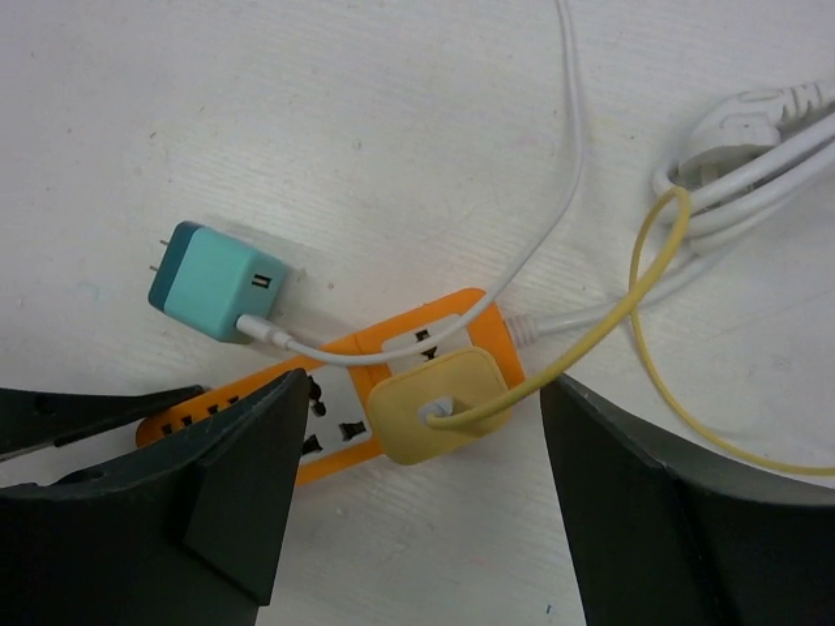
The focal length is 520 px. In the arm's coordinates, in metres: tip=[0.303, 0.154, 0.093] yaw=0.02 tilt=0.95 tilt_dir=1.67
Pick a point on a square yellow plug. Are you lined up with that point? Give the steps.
Square yellow plug: at (462, 378)
Where the gripper would land if lowered vertically: (429, 380)
Error right in the picture ≈ 0.011 m
Error up in the picture ≈ 0.001 m
Picture right, in the arm's axes = (cos(yaw), sin(yaw)) = (cos(0.02), sin(0.02)) = (1.000, 0.020)
Picture up, in the arm's axes = (-sin(yaw), cos(yaw)) = (-0.020, 1.000)
Move = error right · picture right + error up · picture up = 0.011 · (1.000, 0.020) + 0.001 · (-0.020, 1.000) = (0.011, 0.001) m
Target = tip + move = (0.303, 0.154) + (0.011, 0.001) = (0.314, 0.155) m
Distance to move = √(0.011² + 0.001²) = 0.011 m
Lined up (within 0.02 m)? 0.011 < 0.02, so yes
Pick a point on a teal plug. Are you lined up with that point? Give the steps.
Teal plug: at (213, 279)
Where the gripper would land if lowered vertically: (429, 380)
Error right in the picture ≈ -0.091 m
Error up in the picture ≈ 0.039 m
Picture right, in the arm's axes = (cos(yaw), sin(yaw)) = (cos(0.02), sin(0.02)) = (1.000, 0.020)
Picture up, in the arm's axes = (-sin(yaw), cos(yaw)) = (-0.020, 1.000)
Move = error right · picture right + error up · picture up = -0.091 · (1.000, 0.020) + 0.039 · (-0.020, 1.000) = (-0.092, 0.037) m
Target = tip + move = (0.303, 0.154) + (-0.092, 0.037) = (0.211, 0.191) m
Distance to move = √((-0.092)² + 0.037²) = 0.099 m
Lined up (within 0.02 m)? 0.099 ≥ 0.02, so no
